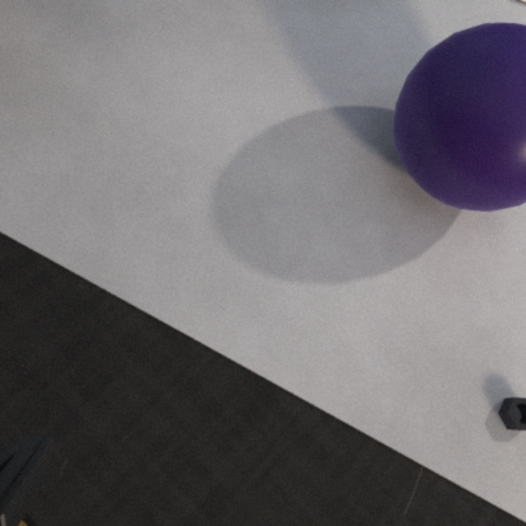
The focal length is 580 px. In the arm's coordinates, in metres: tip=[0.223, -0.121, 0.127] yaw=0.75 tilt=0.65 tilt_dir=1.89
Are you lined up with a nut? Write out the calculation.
Nut: at (525, 413)
Spot straight below the gripper: (239, 449)
Offset right in the picture ≈ 0.092 m
Offset up in the picture ≈ 0.010 m
Picture right, in the arm's axes = (cos(yaw), sin(yaw)) = (cos(0.75), sin(0.75)) = (0.732, 0.682)
Picture up, in the arm's axes = (-sin(yaw), cos(yaw)) = (-0.682, 0.732)
Move = offset right × picture right + offset up × picture up = 0.092 × (0.732, 0.682) + 0.010 × (-0.682, 0.732) = (0.061, 0.070) m
New position = tip + move = (0.223, -0.121) + (0.061, 0.070) = (0.284, -0.051) m
Length of the move = √(0.061² + 0.070²) = 0.093 m
Lined up (within 0.02 m)? 0.093 ≥ 0.02, so no
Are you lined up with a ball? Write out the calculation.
Ball: at (492, 116)
Spot straight below the gripper: (239, 449)
Offset right in the picture ≈ 0.057 m
Offset up in the picture ≈ 0.083 m
Picture right, in the arm's axes = (cos(yaw), sin(yaw)) = (cos(0.75), sin(0.75)) = (0.732, 0.682)
Picture up, in the arm's axes = (-sin(yaw), cos(yaw)) = (-0.682, 0.732)
Move = offset right × picture right + offset up × picture up = 0.057 × (0.732, 0.682) + 0.083 × (-0.682, 0.732) = (-0.015, 0.100) m
New position = tip + move = (0.223, -0.121) + (-0.015, 0.100) = (0.208, -0.021) m
Length of the move = √((-0.015)² + 0.100²) = 0.101 m
Lined up (within 0.02 m)? 0.101 ≥ 0.02, so no
